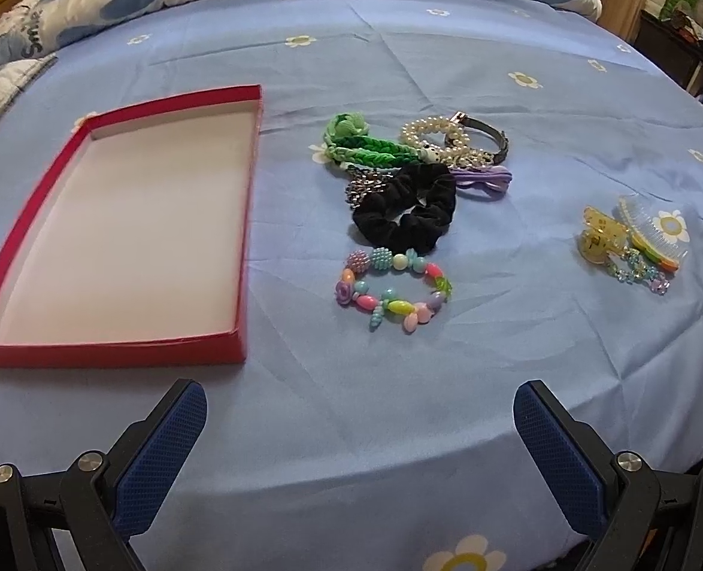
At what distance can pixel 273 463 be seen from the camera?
6.03 inches

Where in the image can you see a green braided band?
(366, 145)

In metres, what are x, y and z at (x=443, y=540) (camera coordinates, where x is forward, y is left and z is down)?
(0.144, -0.043, 0.123)

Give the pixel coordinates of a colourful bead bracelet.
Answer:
(394, 291)

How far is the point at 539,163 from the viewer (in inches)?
11.89

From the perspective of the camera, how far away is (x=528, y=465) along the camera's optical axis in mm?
156

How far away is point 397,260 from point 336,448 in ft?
0.373

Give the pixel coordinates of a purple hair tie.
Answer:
[482,181]

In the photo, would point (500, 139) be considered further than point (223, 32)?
No

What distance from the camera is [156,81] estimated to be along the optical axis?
386 millimetres

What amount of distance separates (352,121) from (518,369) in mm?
243

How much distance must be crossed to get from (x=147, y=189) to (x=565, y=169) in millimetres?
377

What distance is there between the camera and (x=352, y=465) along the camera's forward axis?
0.505 ft

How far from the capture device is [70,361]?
0.525 feet

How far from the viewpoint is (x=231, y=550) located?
0.130 metres

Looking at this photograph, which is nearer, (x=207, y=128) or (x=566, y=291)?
(x=566, y=291)

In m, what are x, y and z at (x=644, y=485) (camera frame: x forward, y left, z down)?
(0.051, -0.062, 0.043)

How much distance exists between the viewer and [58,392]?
161 millimetres

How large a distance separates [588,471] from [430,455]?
0.103 m

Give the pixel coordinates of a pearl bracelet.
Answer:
(432,136)

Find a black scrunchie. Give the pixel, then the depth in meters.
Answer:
[406, 216], 0.226 meters

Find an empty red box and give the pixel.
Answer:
(18, 249)
